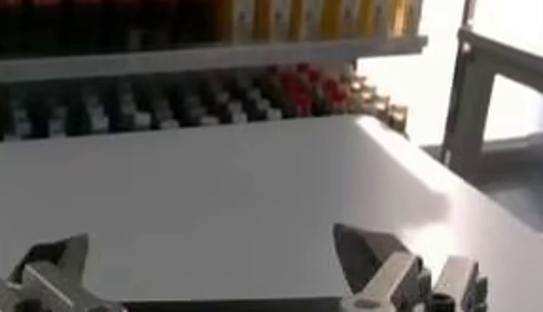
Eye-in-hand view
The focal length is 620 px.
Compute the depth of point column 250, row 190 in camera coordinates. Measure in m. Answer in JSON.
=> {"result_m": 0.542}
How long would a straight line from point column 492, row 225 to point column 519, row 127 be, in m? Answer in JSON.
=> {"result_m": 2.114}
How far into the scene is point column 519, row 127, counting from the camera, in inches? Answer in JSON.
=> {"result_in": 97.8}
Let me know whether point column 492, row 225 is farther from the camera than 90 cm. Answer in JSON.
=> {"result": false}
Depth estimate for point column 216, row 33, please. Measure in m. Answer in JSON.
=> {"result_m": 1.201}
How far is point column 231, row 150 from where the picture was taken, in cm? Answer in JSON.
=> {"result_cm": 61.2}
